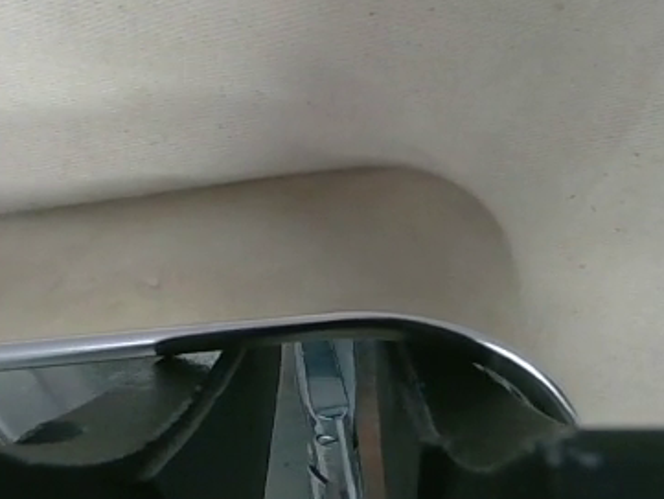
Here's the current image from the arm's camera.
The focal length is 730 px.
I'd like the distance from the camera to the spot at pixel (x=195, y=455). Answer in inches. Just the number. 3.0
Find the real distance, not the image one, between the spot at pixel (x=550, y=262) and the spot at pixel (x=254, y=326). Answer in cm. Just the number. 6.9
